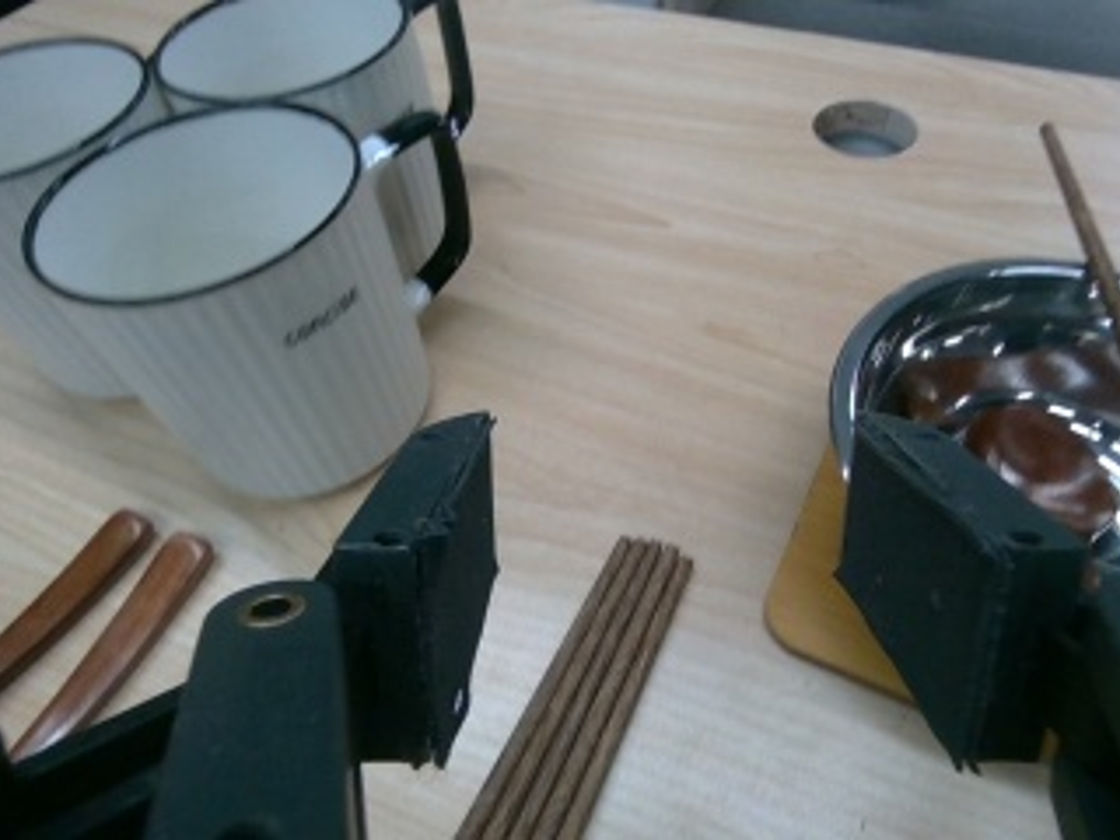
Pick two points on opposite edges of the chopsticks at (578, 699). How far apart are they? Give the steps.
Actual span ≈ 2.6 cm
Opposite edges: (544, 680), (629, 727)
Span in pixels = sqrt((629 - 544)^2 + (727 - 680)^2) = 97 px
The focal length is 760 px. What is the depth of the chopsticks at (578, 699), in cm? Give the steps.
Depth = focal length * actual span / span in pixels = 760 * 2.6 / 97 = 20.4 cm
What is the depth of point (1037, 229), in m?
0.32
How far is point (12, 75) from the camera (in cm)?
25.9
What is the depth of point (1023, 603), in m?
0.07
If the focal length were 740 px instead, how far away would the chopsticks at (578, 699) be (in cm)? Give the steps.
Depth = focal length * actual span / span in pixels = 740 * 2.6 / 97 = 19.8 cm
